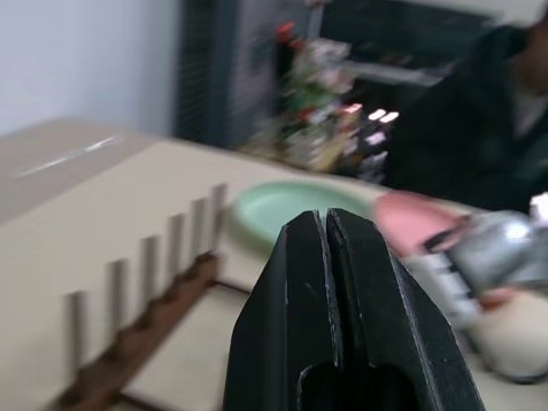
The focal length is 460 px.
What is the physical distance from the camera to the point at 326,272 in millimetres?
74

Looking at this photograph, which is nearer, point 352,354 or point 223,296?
point 352,354

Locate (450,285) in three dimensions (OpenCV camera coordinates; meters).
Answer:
(0.133, 0.060, 0.341)

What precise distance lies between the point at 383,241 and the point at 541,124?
1.192 metres

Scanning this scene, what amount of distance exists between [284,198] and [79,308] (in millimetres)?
401

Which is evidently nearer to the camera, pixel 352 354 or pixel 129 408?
pixel 352 354

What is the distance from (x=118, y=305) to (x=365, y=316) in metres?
0.272

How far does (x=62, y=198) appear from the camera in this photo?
0.552 m

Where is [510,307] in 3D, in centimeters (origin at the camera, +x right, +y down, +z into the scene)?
(25.3, 10.9, 48.1)

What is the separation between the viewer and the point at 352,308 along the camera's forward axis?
0.217ft

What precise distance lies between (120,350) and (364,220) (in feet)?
0.924

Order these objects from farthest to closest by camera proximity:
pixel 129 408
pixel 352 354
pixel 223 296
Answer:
pixel 223 296, pixel 129 408, pixel 352 354

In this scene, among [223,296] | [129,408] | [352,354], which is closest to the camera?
[352,354]

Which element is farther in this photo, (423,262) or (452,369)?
(423,262)

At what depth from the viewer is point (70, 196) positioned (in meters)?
0.558

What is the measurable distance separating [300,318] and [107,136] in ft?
2.552

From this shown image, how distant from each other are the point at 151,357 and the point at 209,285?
0.098 meters

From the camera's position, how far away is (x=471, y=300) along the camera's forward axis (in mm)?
349

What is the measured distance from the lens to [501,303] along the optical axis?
0.475m

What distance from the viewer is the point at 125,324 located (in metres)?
0.365

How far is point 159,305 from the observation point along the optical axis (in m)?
0.373

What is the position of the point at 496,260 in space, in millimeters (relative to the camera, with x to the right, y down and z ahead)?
(175, 43, 354)

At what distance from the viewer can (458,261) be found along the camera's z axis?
355 mm
